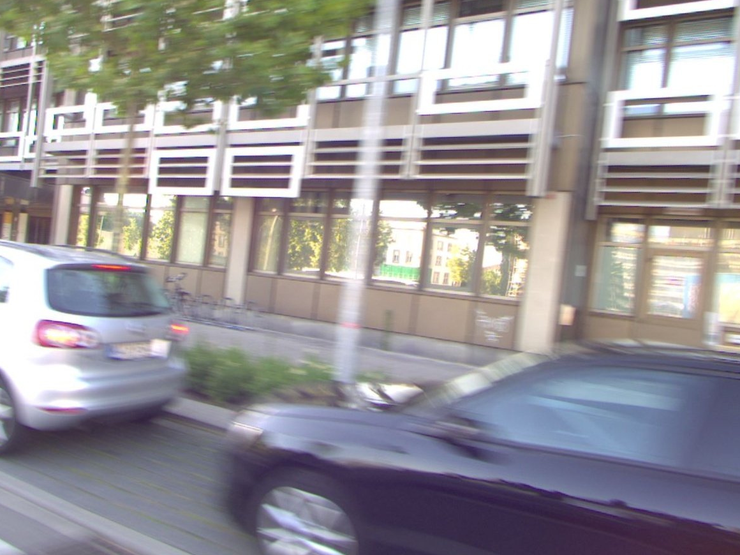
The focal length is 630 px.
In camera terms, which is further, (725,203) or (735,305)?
(735,305)

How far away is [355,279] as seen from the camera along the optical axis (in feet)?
19.6

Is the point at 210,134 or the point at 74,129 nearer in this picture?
the point at 210,134

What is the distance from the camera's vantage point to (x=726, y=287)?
44.2 feet

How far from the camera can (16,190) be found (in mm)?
20378

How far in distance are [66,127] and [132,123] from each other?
1361 centimetres

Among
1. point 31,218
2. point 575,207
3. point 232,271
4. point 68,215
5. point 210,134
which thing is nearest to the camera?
point 210,134

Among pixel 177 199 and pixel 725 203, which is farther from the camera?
pixel 177 199

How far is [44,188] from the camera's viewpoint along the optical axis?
21.3 meters

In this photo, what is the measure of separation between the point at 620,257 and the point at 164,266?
11.4 m

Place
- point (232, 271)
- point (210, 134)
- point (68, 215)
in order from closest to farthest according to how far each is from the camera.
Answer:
point (210, 134) < point (232, 271) < point (68, 215)

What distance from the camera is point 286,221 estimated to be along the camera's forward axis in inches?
606

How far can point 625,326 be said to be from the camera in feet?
46.1

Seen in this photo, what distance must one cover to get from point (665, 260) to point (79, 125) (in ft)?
55.2

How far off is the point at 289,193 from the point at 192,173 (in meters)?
4.28

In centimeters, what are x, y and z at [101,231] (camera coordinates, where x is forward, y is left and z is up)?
(1894, 840, 139)

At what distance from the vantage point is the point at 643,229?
558 inches

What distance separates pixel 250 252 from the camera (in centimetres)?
1576

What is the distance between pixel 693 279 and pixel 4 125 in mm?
26241

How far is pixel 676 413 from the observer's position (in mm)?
2701

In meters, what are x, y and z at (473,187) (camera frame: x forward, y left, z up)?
(13.18, -2.04, 1.76)

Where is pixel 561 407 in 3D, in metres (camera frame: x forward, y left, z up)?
(4.22, -1.22, -0.82)

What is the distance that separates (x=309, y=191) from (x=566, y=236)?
19.7 feet
